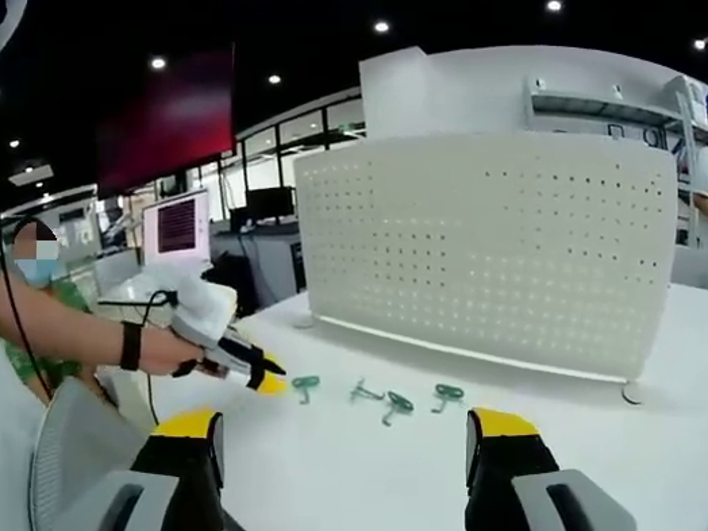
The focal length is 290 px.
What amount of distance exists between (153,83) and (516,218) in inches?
39.71

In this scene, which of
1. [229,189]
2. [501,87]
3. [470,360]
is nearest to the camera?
[470,360]

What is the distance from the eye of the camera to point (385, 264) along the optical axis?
51.9 centimetres

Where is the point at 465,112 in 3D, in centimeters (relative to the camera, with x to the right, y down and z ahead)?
(109.1, -150.3, 235.8)

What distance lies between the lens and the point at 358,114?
353.5 cm

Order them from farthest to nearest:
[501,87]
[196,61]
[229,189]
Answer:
1. [229,189]
2. [501,87]
3. [196,61]

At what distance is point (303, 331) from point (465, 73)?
2904mm

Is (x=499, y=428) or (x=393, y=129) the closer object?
(x=499, y=428)

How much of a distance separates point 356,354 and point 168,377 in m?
0.367

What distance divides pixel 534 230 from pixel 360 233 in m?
0.308

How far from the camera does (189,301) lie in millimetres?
278

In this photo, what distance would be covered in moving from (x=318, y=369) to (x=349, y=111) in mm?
3920

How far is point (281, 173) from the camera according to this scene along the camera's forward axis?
461.3 cm

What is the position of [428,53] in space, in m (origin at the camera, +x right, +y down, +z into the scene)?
(0.805, -2.260, 2.339)

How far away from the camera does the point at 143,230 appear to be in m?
0.820

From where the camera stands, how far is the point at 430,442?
288 millimetres

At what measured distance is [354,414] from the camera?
353 millimetres

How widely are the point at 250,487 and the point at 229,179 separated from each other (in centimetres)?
602.6

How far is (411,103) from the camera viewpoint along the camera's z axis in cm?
246.2

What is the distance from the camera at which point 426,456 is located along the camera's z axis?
0.883 feet

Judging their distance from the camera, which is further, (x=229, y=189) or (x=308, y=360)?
(x=229, y=189)

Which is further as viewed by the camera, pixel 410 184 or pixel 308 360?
pixel 308 360

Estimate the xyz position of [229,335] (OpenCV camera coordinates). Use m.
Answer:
(-0.178, 0.099, 0.370)
